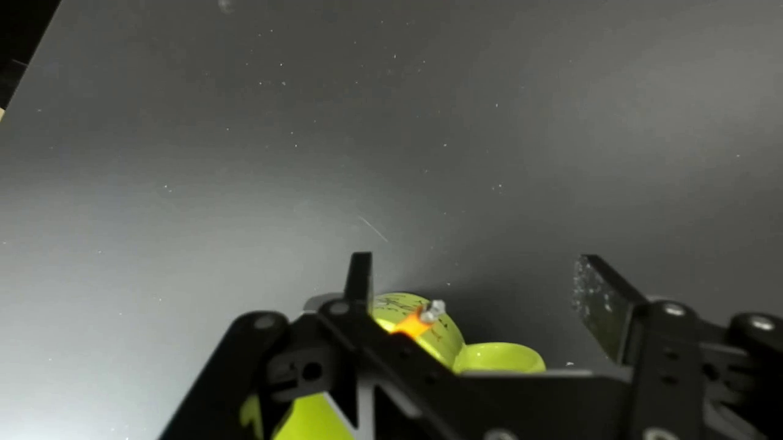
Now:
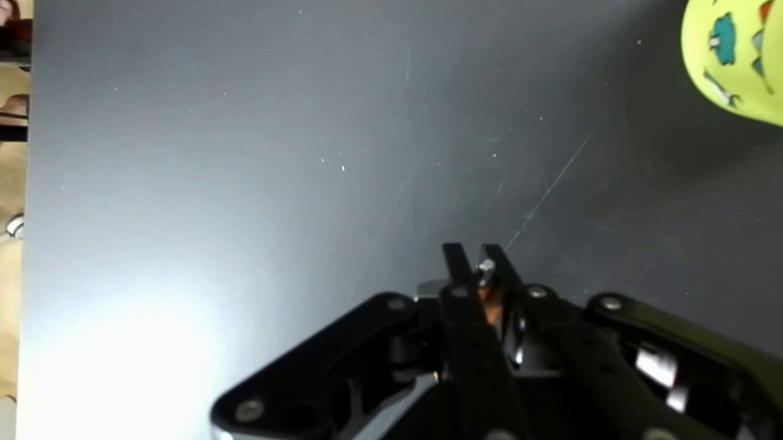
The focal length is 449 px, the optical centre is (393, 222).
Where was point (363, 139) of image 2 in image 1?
[145, 420]
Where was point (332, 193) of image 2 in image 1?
out of view
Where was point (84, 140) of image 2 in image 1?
out of view
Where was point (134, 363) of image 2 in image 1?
out of view
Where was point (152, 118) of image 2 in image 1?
out of view
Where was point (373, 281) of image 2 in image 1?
out of view
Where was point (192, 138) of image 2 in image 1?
[11, 391]
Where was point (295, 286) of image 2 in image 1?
out of view
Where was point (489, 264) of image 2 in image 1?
on the gripper
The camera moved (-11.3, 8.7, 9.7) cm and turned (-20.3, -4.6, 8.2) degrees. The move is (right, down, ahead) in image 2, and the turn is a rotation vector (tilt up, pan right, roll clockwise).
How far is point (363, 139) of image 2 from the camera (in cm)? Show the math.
In image 1: (145, 420)
Lens distortion: small
Corrected for the turn = (145, 420) rotated by (20.3, 4.6, -8.2) degrees = (226, 272)
Shift in x = 226 - 363 = -137 px
Pixels from centre = 226 - 393 = -167 px
Depth = (focal length × move right - pixels from centre × move ahead) / shift = (449 × (-11.3) - (-167) × 9.7) / (-137) = (-5073.7 - (-1619.9)) / (-137) = -3453.8 / (-137) = 25.2 cm
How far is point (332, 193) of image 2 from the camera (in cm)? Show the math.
In image 1: out of view, so can't triangulate
Depth by eye ≈ 26.9 cm
